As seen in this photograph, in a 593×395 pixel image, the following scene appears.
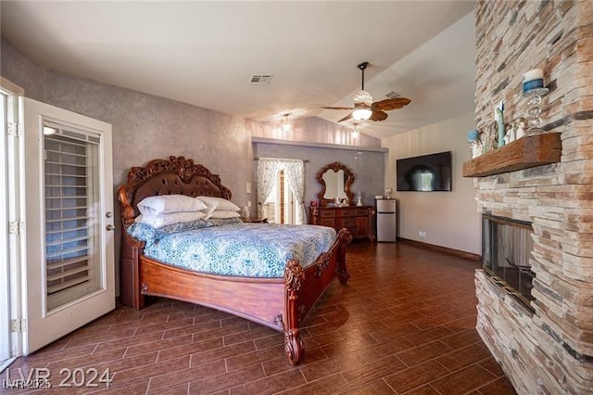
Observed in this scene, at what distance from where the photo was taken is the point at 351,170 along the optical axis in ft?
22.2

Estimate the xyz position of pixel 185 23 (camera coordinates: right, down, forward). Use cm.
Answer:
(-94, -148, 224)

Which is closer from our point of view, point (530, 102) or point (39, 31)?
point (530, 102)

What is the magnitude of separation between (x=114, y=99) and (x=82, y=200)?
1316 mm

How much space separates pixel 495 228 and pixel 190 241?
2.77 metres

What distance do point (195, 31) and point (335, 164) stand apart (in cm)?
459

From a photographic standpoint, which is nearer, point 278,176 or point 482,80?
point 482,80

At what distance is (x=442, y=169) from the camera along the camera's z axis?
5309mm

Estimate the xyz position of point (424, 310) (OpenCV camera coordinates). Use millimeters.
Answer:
(1366, 1198, 2812)

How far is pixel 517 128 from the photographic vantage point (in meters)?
1.55

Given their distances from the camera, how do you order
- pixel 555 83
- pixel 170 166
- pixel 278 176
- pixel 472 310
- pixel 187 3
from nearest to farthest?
pixel 555 83, pixel 187 3, pixel 472 310, pixel 170 166, pixel 278 176

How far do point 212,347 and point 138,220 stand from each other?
1.74m

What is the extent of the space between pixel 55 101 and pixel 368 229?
5.97m

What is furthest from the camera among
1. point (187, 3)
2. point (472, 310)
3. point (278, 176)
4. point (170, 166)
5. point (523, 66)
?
point (278, 176)

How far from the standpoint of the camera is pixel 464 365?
6.31ft

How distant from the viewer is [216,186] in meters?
4.30

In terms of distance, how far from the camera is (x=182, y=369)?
190 cm

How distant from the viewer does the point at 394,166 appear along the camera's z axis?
6.71 meters

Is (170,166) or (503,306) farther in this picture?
(170,166)

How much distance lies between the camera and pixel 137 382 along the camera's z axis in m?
1.77

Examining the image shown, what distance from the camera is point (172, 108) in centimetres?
383

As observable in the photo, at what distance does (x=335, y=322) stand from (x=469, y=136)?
2.07 metres

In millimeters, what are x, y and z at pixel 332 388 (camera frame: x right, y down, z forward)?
(230, 1235, 1706)
